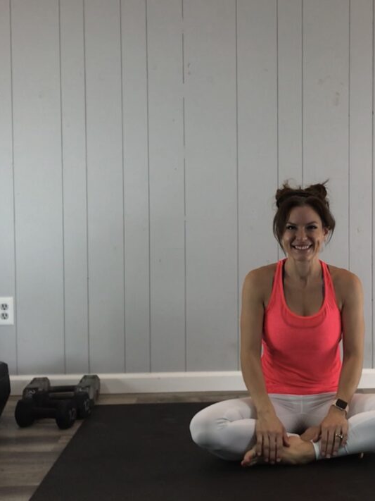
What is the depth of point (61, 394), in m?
3.43
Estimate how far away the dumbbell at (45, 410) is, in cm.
324.8
